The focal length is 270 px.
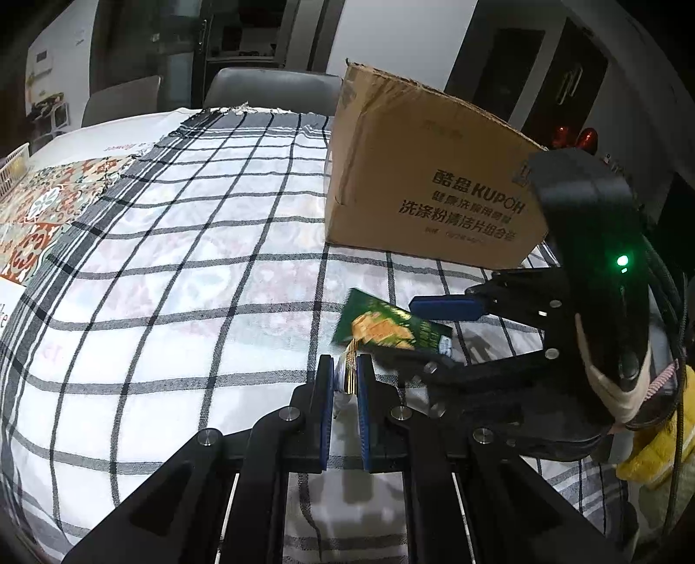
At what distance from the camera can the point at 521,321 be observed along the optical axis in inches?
5.53

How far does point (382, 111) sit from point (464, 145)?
0.066m

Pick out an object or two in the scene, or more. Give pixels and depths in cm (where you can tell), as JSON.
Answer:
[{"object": "small gold-edged snack packet", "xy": [348, 369]}, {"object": "checked tablecloth", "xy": [183, 278], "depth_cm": 18.1}, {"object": "brown cardboard box", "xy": [428, 191], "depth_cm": 19.2}, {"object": "yellow bag", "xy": [656, 451]}]

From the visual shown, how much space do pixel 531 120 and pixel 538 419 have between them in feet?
8.847

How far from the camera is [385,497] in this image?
0.393 feet

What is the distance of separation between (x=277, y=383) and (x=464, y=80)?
12.778 ft

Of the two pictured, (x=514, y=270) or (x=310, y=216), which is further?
(x=310, y=216)

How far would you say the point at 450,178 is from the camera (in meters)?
0.182

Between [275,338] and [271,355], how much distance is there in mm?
13

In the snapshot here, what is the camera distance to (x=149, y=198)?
23.2cm

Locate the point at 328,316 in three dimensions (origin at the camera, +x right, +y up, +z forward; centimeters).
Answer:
(-1.1, -1.5, 19.0)

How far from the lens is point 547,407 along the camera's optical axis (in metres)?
0.073

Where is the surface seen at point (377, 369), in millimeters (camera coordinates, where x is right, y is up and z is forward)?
(22, -49, 172)

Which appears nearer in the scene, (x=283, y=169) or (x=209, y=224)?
(x=209, y=224)

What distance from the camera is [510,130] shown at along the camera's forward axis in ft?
0.468

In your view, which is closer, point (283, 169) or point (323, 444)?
point (323, 444)

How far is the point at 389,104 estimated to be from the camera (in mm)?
136

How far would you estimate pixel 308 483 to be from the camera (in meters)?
0.118
